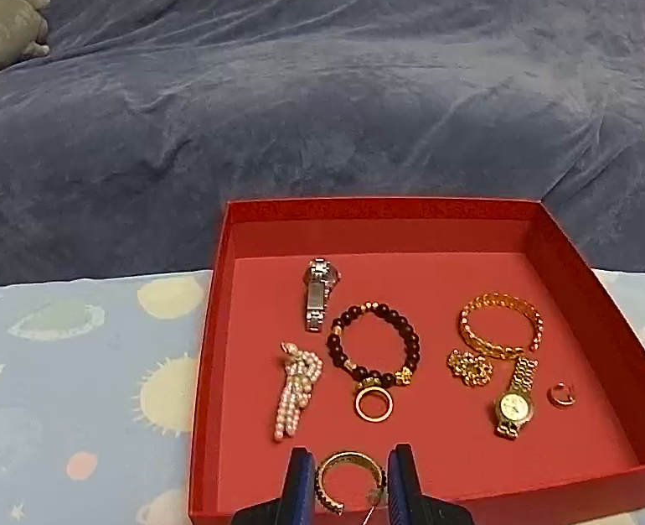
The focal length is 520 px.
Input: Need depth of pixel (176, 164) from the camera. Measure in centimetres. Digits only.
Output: 75.2
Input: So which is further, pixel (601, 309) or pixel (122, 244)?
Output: pixel (122, 244)
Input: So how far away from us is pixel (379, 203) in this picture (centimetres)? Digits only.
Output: 37.6
